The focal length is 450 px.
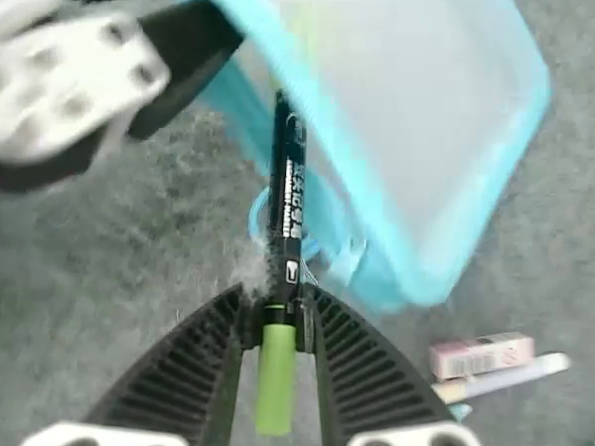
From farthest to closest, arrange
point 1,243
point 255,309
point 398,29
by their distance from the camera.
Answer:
point 398,29, point 1,243, point 255,309

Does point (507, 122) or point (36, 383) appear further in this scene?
point (507, 122)

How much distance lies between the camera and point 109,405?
82mm

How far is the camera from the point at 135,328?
0.801ft

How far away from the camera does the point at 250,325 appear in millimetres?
117

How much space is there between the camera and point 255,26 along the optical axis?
5.37 inches

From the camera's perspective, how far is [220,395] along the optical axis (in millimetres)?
90

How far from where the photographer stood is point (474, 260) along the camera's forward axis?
274 mm

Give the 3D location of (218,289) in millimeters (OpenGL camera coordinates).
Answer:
(-44, -37, -250)

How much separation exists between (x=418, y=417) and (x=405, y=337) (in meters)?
0.192

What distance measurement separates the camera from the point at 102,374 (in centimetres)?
24.2

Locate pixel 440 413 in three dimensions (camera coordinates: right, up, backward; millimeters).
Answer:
(26, -35, -82)

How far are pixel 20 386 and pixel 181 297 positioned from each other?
0.092 m

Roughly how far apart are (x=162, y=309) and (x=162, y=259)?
1.06 inches

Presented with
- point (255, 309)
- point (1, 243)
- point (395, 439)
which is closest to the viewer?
point (395, 439)

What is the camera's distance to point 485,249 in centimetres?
27.5

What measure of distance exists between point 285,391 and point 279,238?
0.042 metres

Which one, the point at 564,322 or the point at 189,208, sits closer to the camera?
the point at 189,208

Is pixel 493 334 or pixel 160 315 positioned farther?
pixel 493 334

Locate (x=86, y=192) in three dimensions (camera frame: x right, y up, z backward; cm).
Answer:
(-11.0, 1.6, -23.9)

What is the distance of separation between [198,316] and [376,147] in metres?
0.181

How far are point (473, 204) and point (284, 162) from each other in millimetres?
170

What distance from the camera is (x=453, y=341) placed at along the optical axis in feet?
0.895
